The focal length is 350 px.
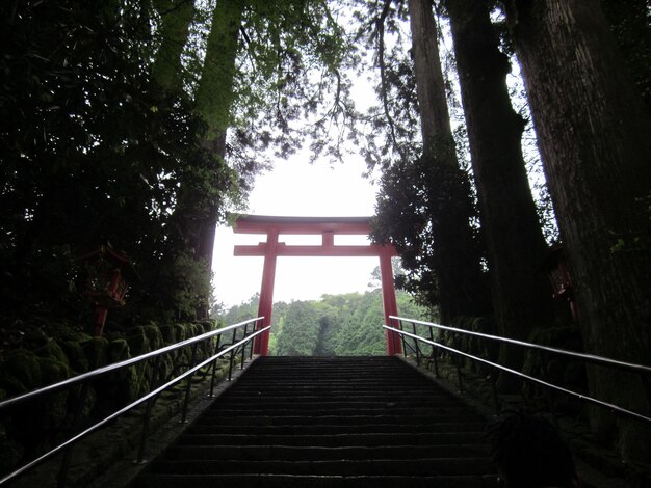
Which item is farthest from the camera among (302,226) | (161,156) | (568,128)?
(302,226)

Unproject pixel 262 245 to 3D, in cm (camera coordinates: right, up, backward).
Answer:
(-207, -5, -1141)

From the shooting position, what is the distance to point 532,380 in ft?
7.28

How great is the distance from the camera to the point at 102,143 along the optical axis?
2.94 m

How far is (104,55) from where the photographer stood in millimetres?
2031

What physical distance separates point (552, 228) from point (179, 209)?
17.3 ft

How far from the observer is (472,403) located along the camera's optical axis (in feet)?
11.1

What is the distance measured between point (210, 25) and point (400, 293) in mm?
31255

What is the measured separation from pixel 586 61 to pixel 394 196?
3.27 metres

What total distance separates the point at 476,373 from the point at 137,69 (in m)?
4.67

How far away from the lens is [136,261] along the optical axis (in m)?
4.56

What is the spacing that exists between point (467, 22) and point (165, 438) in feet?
20.4

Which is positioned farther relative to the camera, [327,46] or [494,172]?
[327,46]

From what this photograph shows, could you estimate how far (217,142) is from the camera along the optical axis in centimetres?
781

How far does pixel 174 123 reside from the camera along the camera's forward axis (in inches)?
183

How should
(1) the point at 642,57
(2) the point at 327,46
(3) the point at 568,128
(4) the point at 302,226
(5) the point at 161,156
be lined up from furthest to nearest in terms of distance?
(4) the point at 302,226 → (2) the point at 327,46 → (1) the point at 642,57 → (3) the point at 568,128 → (5) the point at 161,156

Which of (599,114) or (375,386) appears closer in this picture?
(599,114)

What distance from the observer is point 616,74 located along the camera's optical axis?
2.65 metres

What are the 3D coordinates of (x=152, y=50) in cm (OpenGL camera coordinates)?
(-173, 194, -347)

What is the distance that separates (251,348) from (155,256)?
8.16ft

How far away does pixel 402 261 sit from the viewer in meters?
6.11

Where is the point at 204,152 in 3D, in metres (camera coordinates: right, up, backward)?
(-1.76, 1.33, -5.02)

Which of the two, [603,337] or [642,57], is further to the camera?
[642,57]
